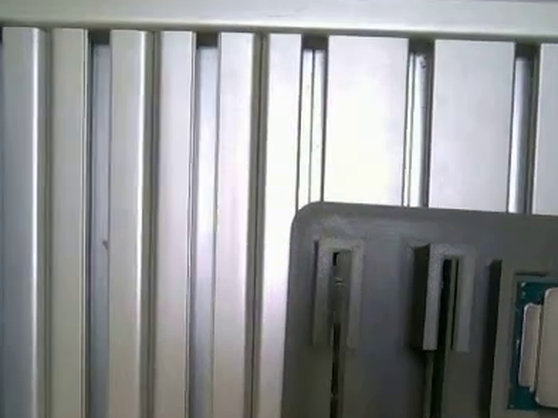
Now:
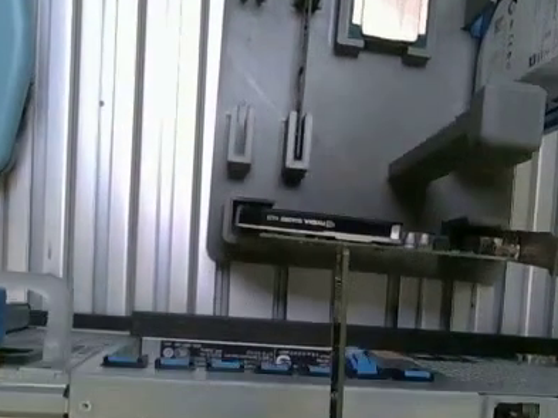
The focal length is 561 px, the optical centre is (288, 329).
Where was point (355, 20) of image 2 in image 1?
[524, 381]
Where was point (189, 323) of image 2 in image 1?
out of view
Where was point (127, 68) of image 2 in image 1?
out of view
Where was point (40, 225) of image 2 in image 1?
out of view
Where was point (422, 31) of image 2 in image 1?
out of view
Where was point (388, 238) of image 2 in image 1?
out of view
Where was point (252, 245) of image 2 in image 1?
out of view
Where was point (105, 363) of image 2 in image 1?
out of view
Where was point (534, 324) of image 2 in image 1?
out of view
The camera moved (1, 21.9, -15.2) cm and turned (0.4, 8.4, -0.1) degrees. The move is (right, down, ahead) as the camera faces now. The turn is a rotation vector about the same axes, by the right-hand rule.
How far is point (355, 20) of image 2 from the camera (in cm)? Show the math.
In image 1: (524, 381)
Lens distortion: small
Without the rotation = (524, 381) rotated by (-0.4, -8.4, 0.1) degrees = (432, 383)
Shift in y = 383 - 20 = 363 px
Pixels from centre = 383 - 329 = 54 px
Depth = (focal length · move down - pixels from centre · move ahead) / shift = (561 · 21.9 - 54 · (-15.2)) / 363 = (12285.9 - (-820.8)) / 363 = 13106.7 / 363 = 36.1 cm
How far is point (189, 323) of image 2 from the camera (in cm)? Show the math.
In image 1: out of view, so can't triangulate
Depth ≈ 35.5 cm
